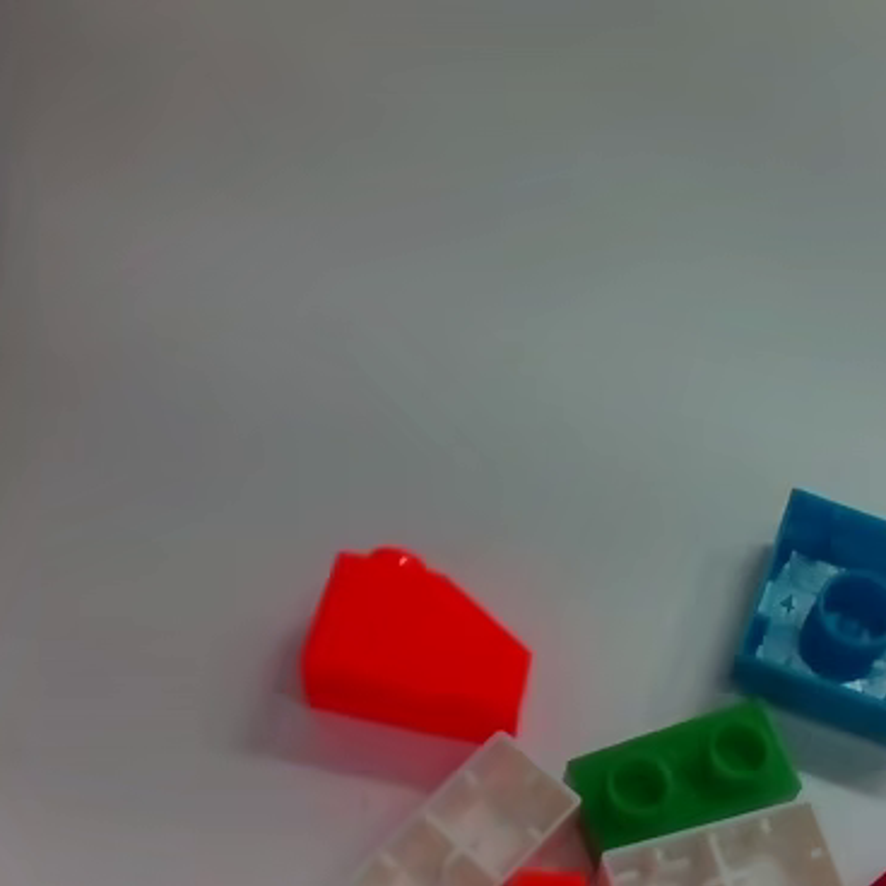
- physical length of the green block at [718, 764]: 2.9 cm
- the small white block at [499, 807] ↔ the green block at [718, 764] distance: 3.1 cm
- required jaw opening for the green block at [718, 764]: 1.4 cm
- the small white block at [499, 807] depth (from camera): 19.8 cm
